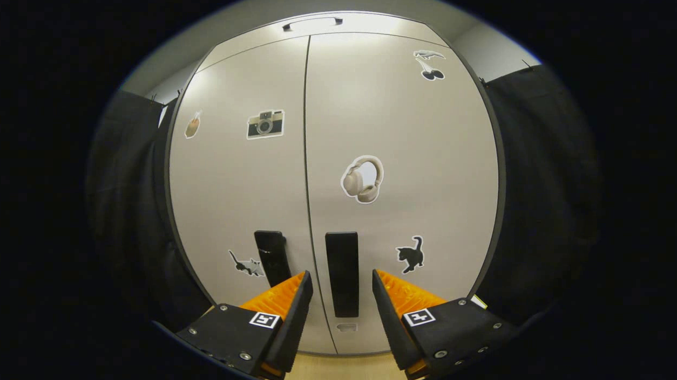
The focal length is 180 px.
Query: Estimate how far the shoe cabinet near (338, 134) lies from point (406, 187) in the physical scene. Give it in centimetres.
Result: 10.1cm
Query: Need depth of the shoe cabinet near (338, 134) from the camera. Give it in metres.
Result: 0.182m
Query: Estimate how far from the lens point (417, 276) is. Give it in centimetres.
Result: 18.6cm
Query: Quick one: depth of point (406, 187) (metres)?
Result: 0.181m
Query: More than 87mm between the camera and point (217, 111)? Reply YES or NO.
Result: YES
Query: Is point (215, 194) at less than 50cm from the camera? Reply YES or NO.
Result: YES
